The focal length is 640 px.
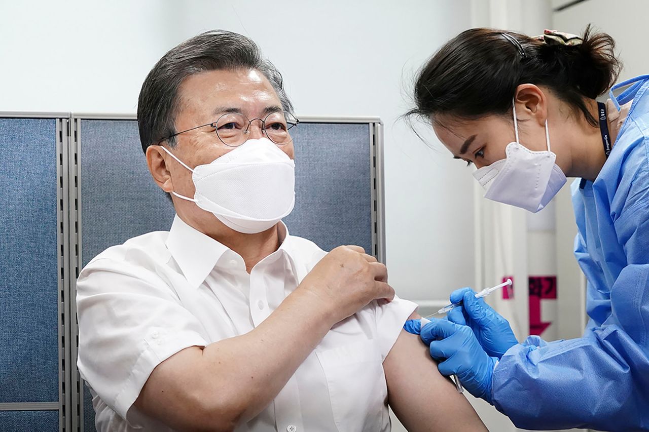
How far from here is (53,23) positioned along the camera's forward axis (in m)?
2.44

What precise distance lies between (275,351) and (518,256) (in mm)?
1782

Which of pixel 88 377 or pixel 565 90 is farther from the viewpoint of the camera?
pixel 565 90

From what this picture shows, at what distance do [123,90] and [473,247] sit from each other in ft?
5.19

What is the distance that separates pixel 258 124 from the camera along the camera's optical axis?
134cm

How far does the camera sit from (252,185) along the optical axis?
1.28m

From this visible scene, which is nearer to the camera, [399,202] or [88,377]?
[88,377]

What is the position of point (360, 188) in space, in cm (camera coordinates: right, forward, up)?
(10, 184, 8)

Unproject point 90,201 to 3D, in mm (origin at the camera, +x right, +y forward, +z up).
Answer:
(-629, 1712, 40)

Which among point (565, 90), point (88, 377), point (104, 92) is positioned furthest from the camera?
point (104, 92)

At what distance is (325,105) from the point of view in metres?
2.64

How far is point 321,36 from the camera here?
2.64 m

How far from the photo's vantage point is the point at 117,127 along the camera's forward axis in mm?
1733

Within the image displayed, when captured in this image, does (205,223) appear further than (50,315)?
No

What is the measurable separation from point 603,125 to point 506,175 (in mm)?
256

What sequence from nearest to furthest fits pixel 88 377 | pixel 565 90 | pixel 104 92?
pixel 88 377
pixel 565 90
pixel 104 92

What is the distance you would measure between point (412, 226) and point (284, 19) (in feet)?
3.33

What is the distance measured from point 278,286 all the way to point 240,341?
0.29 meters

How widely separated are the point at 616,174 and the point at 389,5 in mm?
1625

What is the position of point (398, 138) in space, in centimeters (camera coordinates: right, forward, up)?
(32, 271, 33)

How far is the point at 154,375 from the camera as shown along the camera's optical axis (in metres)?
1.06

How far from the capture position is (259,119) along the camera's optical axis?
1.34 m

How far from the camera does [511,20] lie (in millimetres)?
2654
